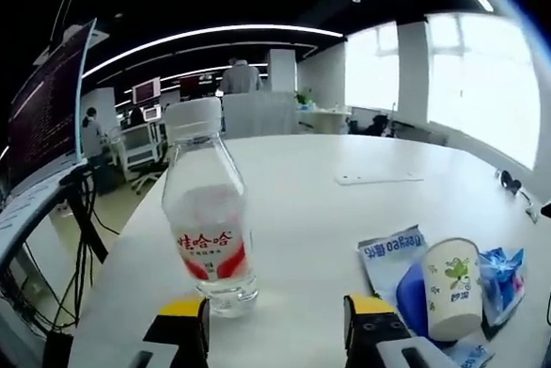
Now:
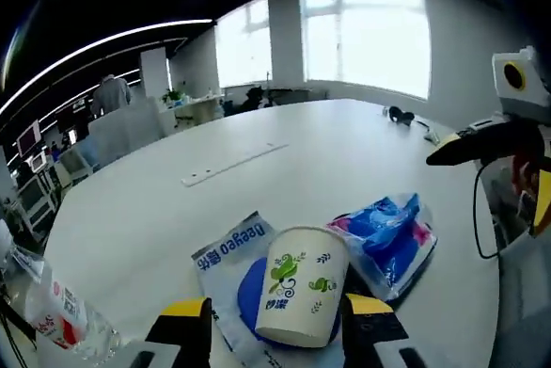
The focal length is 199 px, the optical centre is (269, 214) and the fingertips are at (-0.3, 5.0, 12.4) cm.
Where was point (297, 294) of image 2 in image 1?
[472, 288]
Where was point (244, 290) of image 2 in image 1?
[404, 285]
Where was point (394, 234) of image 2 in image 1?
[508, 275]
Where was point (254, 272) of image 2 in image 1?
[412, 273]
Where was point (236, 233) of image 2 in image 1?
[401, 237]
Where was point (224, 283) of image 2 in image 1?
[388, 275]
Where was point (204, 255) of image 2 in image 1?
[371, 245]
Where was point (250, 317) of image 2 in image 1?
[409, 309]
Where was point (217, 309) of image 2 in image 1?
[380, 294]
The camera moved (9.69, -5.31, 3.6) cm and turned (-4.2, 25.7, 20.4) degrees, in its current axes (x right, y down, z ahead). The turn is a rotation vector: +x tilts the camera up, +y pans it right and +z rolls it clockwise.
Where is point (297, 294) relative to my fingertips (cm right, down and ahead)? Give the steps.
Same point in image 1: (472, 288)
Lens distortion: too large to triangulate
Depth ≈ 11.8 cm
Right of the camera ≈ 1.8 cm
Down from the camera ≈ 5.0 cm
Offset = (right, down, depth) − fingertips = (1.8, 5.0, 11.8) − (-0.3, 5.0, 12.4) = (2.1, 0.0, -0.6) cm
If I closed now, would that point be between the fingertips? maybe
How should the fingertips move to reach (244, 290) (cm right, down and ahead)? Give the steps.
Same point in image 1: (404, 285)
Lens distortion: too large to triangulate
Depth ≈ 18.5 cm
Right of the camera ≈ -2.5 cm
Down from the camera ≈ 7.4 cm
Offset = (right, down, depth) − fingertips = (-2.5, 7.4, 18.5) − (-0.3, 5.0, 12.4) = (-2.2, 2.4, 6.1) cm
If I closed now, would that point be between the fingertips? no
